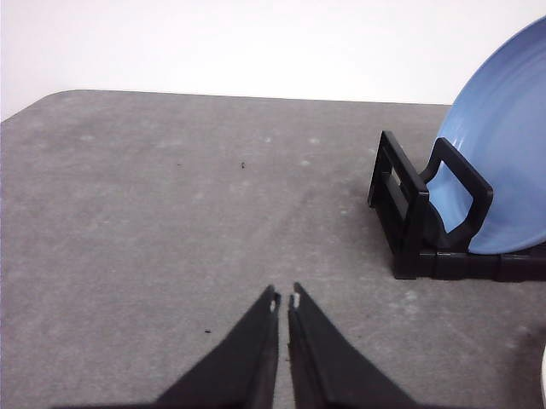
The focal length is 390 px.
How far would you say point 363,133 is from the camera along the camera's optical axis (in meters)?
0.59

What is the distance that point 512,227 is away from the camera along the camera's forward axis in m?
0.31

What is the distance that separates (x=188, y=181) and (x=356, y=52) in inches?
16.32

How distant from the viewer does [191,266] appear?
0.31 meters

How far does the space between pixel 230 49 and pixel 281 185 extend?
14.26 inches

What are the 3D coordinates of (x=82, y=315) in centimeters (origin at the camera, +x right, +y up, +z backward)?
(-13.7, -7.6, -26.5)

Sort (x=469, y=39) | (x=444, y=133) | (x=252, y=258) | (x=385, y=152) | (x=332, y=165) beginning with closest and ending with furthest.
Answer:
(x=252, y=258) → (x=385, y=152) → (x=444, y=133) → (x=332, y=165) → (x=469, y=39)

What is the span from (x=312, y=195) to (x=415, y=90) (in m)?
0.41

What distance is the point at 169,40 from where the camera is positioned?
67.6 centimetres

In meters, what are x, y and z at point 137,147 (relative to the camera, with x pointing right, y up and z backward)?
(-0.190, 0.073, -0.506)

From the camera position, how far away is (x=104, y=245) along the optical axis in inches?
13.01

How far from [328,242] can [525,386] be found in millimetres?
173

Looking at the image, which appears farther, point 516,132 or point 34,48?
point 34,48

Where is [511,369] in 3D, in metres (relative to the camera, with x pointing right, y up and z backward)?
(0.143, -0.104, -0.244)

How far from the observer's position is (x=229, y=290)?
29.1 centimetres

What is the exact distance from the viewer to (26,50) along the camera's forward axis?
0.69 meters

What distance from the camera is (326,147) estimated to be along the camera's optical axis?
1.743ft

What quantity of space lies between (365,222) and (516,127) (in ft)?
0.51

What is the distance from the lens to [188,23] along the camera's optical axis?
0.66 m

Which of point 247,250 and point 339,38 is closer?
point 247,250

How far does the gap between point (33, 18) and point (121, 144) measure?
0.35m

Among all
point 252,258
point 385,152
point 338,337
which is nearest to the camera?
point 338,337
